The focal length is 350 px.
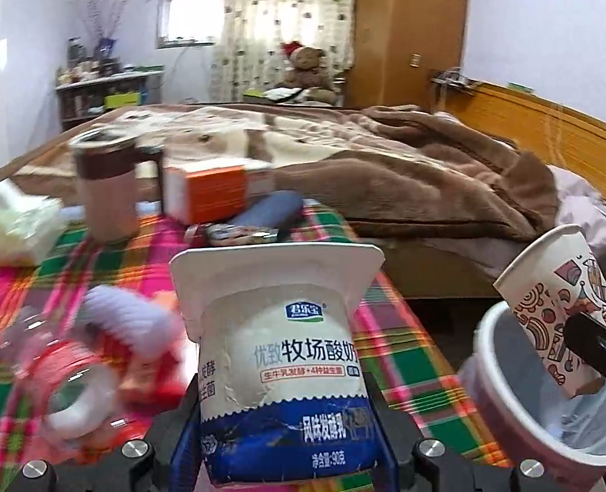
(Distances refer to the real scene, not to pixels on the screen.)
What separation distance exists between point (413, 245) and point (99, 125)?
4.205 ft

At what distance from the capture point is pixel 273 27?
91.40 inches

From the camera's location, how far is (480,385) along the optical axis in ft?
0.940

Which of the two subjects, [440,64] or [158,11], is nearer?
[440,64]

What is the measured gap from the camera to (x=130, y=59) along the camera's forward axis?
2243mm

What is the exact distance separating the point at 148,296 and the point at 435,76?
2221 millimetres

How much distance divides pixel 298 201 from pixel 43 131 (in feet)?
7.310

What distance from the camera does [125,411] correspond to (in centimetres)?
20.3

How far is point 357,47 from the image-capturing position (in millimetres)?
2304

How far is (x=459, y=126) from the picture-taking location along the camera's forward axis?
123.6 cm

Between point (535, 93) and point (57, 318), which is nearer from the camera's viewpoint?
point (57, 318)

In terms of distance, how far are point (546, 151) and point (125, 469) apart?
65.72 inches

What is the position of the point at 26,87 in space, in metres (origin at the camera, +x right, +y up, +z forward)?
(-1.618, 1.027, 1.465)

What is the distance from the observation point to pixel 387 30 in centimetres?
181.6

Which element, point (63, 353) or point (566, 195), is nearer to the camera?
point (63, 353)

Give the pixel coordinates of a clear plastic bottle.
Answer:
[60,375]

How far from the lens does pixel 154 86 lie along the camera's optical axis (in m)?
2.244

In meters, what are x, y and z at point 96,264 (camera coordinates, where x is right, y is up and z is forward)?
(-0.234, -0.015, 0.353)
